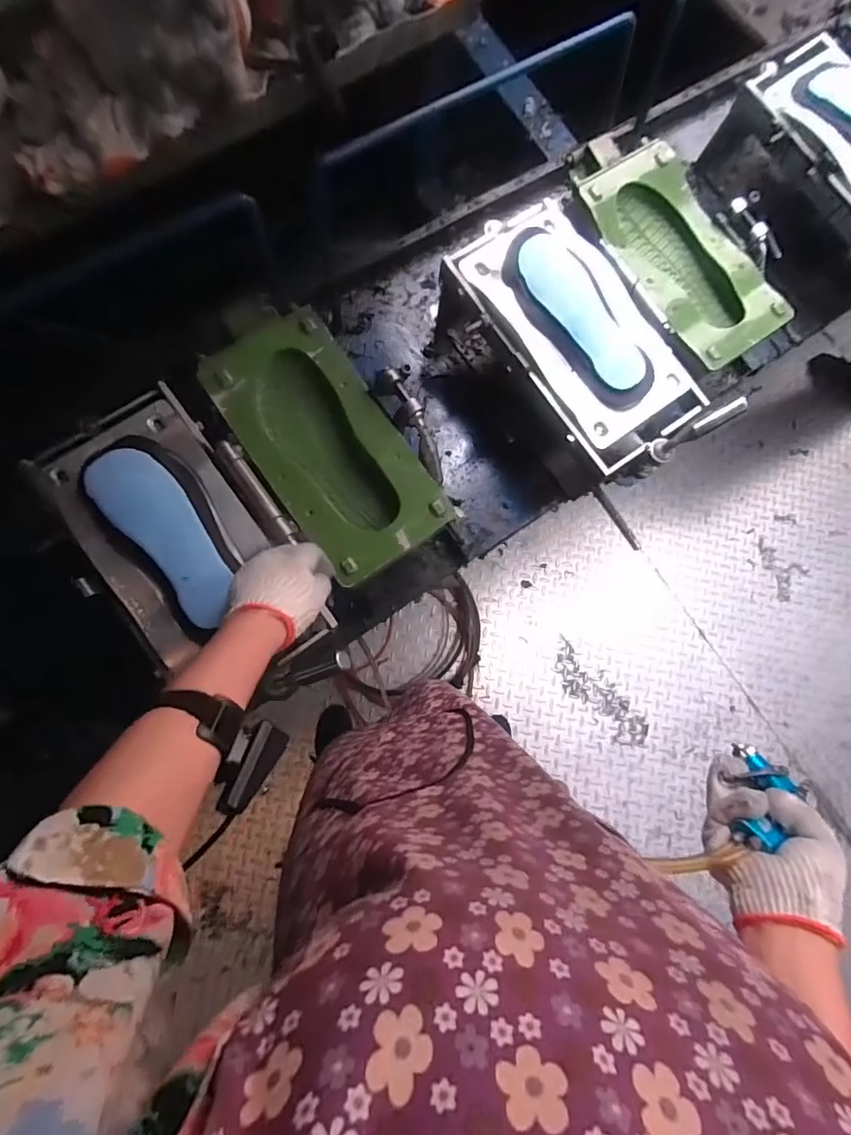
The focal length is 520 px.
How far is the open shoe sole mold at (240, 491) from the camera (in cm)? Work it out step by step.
Endpoints: (101, 582), (384, 411)
Actual span ≈ 39.7 cm
Apparent span = sqrt((384 - 101)^2 + (582 - 411)^2) = 331 px
Depth = focal length * actual span / apparent span = 520 * 39.7 / 331 = 62.4 cm
